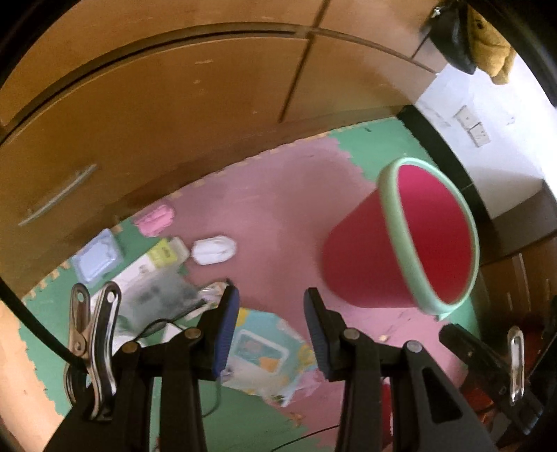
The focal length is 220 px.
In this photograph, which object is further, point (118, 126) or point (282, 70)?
point (282, 70)

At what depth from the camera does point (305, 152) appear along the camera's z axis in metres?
0.565

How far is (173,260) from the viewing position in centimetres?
33.2

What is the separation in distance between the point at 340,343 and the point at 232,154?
44.3cm

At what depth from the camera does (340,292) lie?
0.400 meters

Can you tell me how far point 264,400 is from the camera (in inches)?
11.35

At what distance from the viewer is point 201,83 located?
206mm

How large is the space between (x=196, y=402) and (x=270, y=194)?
1.502 feet

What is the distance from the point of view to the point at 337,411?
33.2 cm

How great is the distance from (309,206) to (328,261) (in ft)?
0.474

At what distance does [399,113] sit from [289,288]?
98.5 centimetres

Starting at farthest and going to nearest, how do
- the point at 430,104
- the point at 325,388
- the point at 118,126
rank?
1. the point at 430,104
2. the point at 325,388
3. the point at 118,126

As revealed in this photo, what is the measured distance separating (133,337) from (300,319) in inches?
12.73

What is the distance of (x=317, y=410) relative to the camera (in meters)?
0.326

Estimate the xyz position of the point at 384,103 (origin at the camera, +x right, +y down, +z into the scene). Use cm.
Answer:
(35.9, -41.6, 57.7)

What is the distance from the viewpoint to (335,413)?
330 millimetres

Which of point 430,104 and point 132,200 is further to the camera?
point 430,104

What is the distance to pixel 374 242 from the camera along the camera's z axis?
0.865 feet

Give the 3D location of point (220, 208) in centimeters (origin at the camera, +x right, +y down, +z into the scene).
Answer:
(-12.2, -3.8, 44.2)

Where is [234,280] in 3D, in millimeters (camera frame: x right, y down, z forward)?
(-83, 104, 394)

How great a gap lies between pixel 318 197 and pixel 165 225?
35.5cm

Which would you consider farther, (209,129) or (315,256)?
(315,256)

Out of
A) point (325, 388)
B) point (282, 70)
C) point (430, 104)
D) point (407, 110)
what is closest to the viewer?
point (282, 70)
